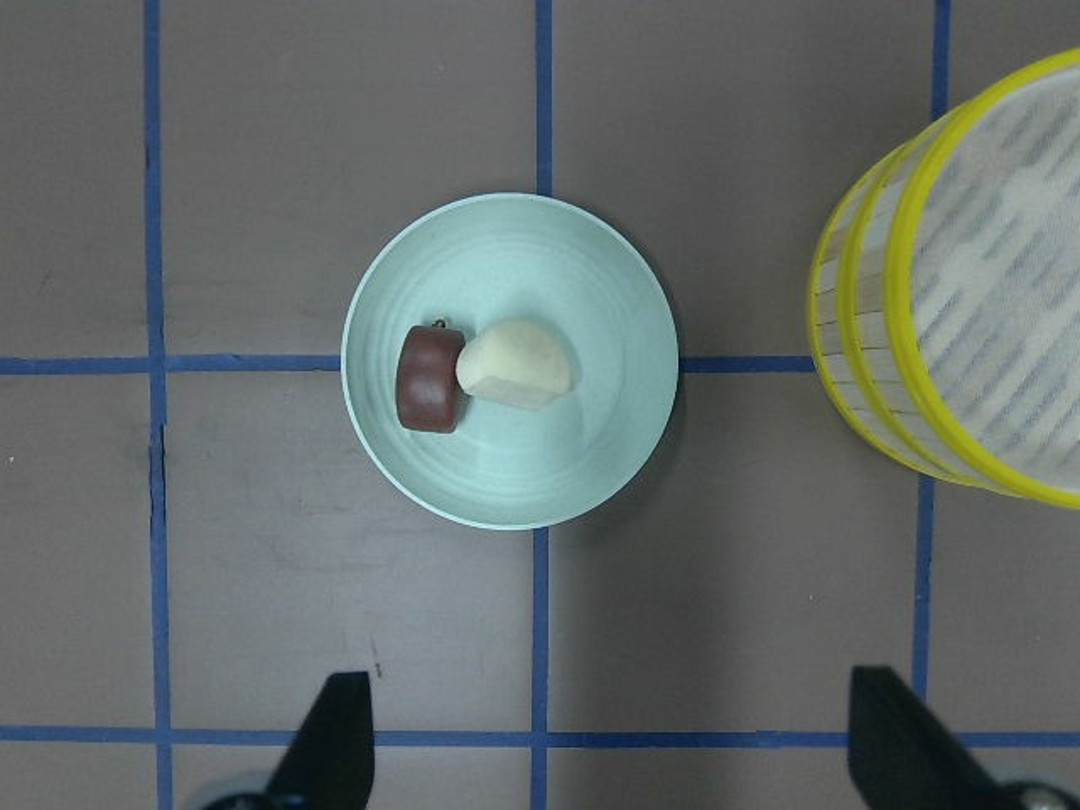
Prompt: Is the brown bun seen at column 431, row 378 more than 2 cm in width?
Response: yes

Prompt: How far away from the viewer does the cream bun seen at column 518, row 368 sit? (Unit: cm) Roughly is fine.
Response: 43

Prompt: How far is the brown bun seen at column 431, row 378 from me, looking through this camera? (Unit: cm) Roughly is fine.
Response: 45

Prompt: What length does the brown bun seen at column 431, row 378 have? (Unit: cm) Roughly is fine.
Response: 6

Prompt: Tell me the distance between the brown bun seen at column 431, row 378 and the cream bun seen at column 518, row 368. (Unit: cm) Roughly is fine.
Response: 5

